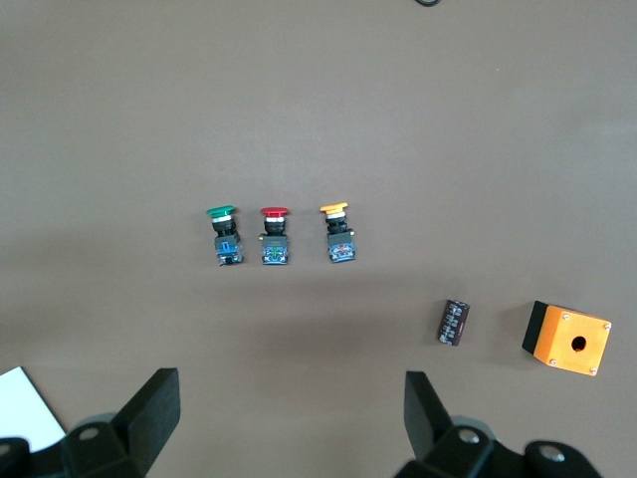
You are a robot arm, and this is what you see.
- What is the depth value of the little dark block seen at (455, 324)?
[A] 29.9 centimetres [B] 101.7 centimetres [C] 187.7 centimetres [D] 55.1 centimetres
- D
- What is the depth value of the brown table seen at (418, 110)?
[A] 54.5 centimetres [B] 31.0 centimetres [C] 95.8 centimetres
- A
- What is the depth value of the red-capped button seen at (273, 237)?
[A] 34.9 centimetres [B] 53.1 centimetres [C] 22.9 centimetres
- B
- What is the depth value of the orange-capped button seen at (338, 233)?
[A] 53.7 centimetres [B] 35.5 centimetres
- A
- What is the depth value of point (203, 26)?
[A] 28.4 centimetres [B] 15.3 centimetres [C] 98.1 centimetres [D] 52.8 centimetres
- D
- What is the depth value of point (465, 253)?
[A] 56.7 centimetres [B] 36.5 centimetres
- A
